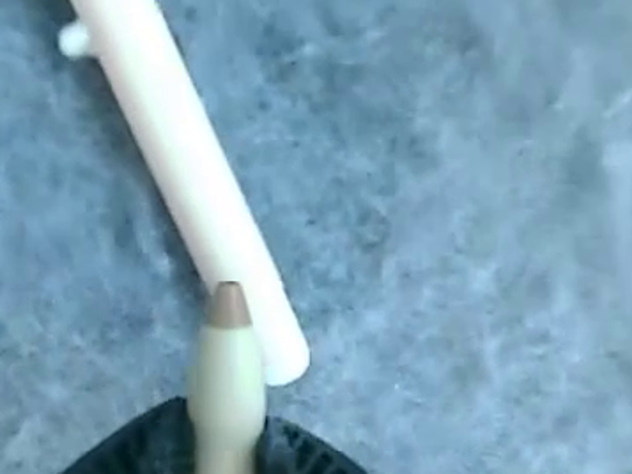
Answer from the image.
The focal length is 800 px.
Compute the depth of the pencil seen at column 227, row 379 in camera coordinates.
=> around 11.6 cm
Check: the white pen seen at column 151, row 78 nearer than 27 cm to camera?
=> yep
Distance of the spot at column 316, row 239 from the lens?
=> around 14.3 cm
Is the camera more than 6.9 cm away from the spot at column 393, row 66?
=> yep
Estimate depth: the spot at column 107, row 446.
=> around 11.1 cm
